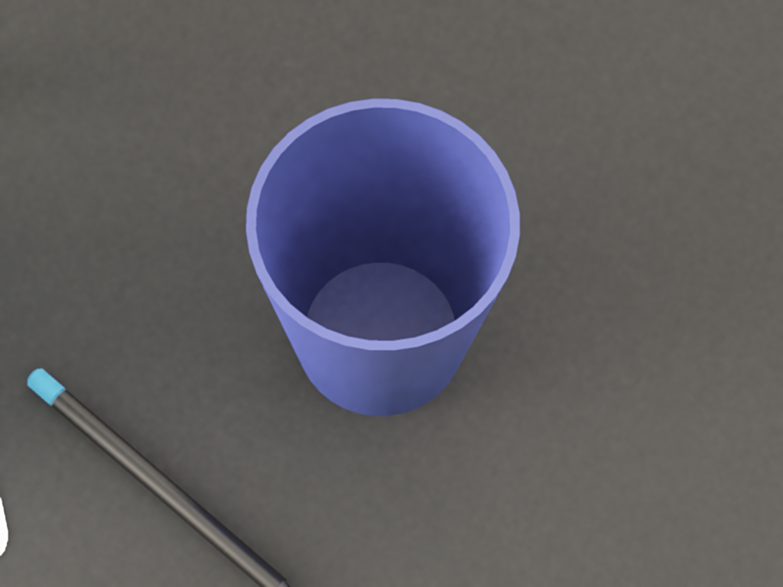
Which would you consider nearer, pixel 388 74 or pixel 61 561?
pixel 61 561

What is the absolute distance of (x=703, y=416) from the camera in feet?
2.45

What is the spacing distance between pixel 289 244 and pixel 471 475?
0.10 metres

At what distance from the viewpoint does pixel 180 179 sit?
2.552ft

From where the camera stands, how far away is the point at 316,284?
2.469 feet

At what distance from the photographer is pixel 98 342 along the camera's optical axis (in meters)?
0.75

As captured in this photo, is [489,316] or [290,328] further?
[489,316]

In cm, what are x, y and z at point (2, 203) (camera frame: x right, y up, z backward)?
(-14.0, 3.2, -77.3)

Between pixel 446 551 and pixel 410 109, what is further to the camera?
pixel 446 551

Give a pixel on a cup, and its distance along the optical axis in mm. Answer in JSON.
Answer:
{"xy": [382, 248], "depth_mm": 753}

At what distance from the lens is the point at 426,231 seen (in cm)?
73.5

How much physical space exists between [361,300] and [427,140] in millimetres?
90

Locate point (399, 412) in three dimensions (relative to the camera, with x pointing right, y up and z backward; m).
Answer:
(0.003, -0.041, -0.743)

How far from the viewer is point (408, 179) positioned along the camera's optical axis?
0.71m

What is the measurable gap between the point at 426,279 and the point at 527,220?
0.04 metres

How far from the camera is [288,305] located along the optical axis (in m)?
0.65

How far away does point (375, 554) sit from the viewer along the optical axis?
72.8 centimetres

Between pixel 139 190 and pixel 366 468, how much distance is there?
5.25 inches
